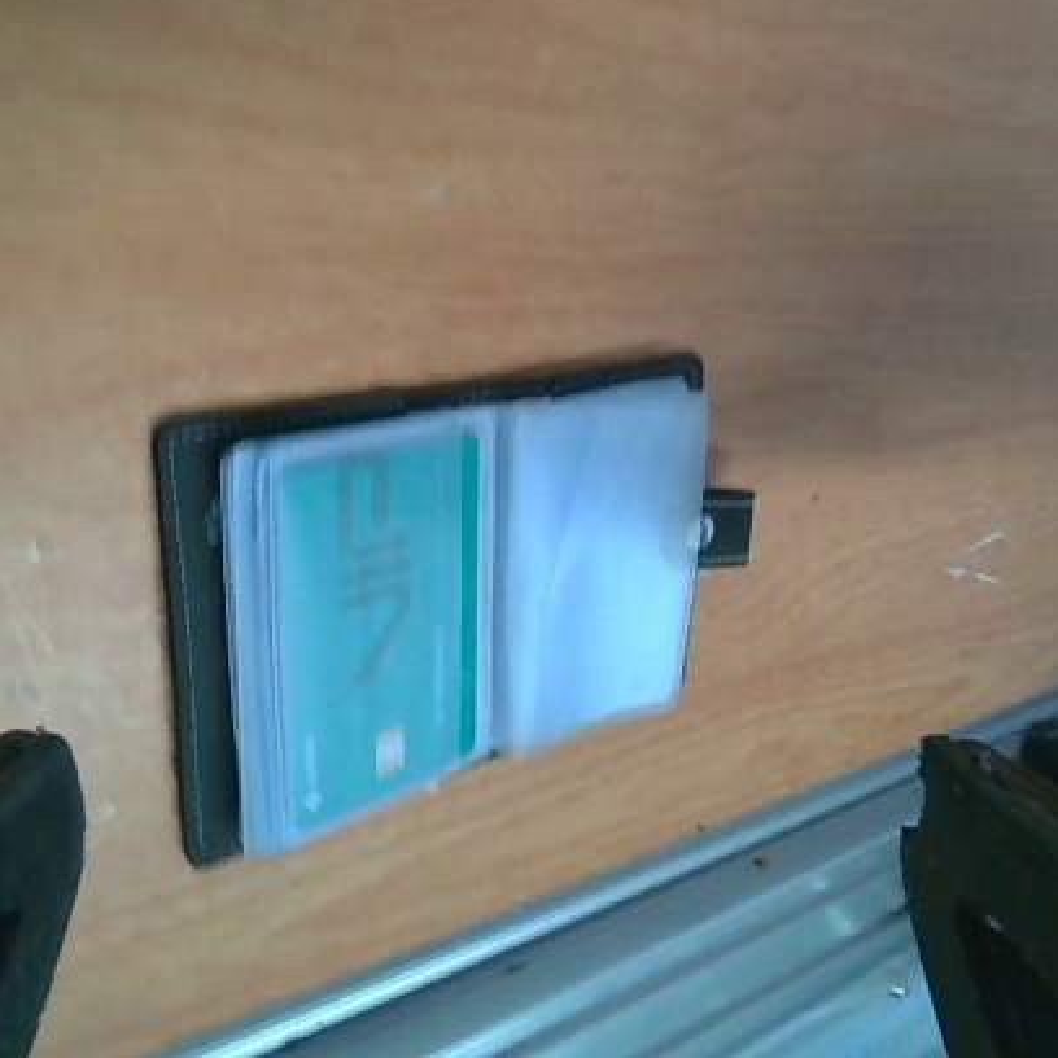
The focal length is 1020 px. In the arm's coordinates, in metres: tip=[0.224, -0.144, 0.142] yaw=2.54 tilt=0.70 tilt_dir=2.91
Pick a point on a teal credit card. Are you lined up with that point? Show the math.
Teal credit card: pixel (374, 527)
Going straight down, the gripper lands at: (80, 484)
Gap right in the picture ≈ 0.059 m
Gap up in the picture ≈ -0.017 m
Picture right, in the arm's axes = (cos(yaw), sin(yaw)) = (cos(2.54), sin(2.54)) = (-0.824, 0.566)
Picture up, in the arm's axes = (-sin(yaw), cos(yaw)) = (-0.566, -0.824)
Move = gap right × picture right + gap up × picture up = 0.059 × (-0.824, 0.566) + (-0.017) × (-0.566, -0.824) = (-0.039, 0.047) m
Target = tip + move = (0.224, -0.144) + (-0.039, 0.047) = (0.185, -0.097) m
Distance to move = √((-0.039)² + 0.047²) = 0.061 m
Lined up (within 0.02 m)? 0.061 ≥ 0.02, so no
